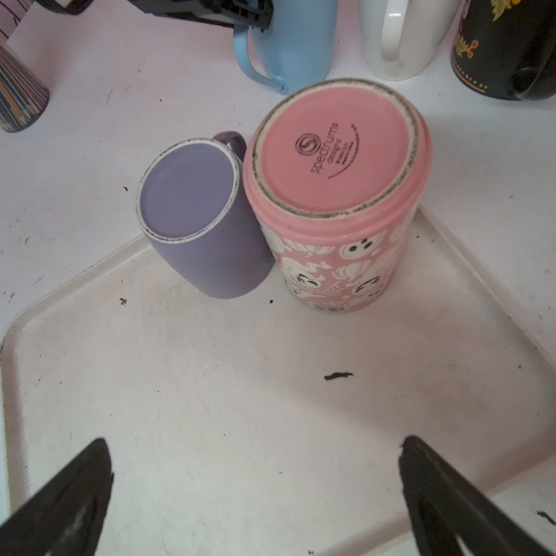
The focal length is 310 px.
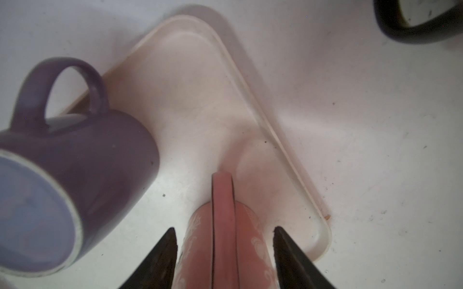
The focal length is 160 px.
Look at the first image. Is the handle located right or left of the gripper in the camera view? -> right
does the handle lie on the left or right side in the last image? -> left
